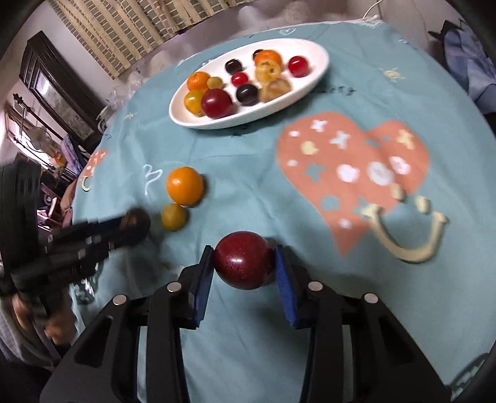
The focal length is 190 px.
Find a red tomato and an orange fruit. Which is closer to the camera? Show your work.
Red tomato: pixel (298, 67), depth ≈ 20.2 cm
Orange fruit: pixel (185, 182), depth ≈ 17.5 cm
Compare the depths: 17.5 < 20.2
Answer: orange fruit
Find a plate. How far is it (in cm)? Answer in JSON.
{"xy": [288, 46], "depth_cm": 24.4}
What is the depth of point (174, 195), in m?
0.18
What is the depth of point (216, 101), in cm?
20.3
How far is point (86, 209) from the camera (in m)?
0.31
